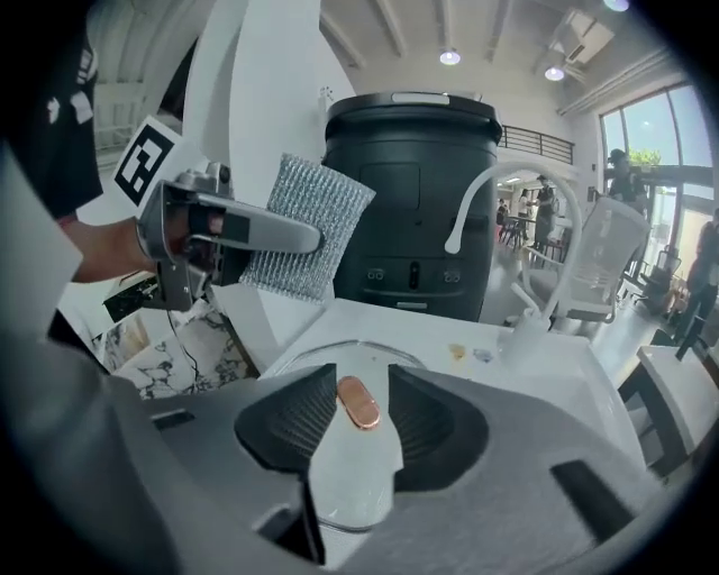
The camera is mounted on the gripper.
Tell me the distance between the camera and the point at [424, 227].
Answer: about 43.0 cm
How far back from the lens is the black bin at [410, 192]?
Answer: about 39.9 cm
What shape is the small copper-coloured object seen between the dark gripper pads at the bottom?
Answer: It is an elongated oval with rounded ends.
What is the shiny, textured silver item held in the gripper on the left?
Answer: A silvery mesh scrubbing sponge
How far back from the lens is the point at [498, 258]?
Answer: about 256.9 cm
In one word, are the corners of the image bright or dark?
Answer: Dark
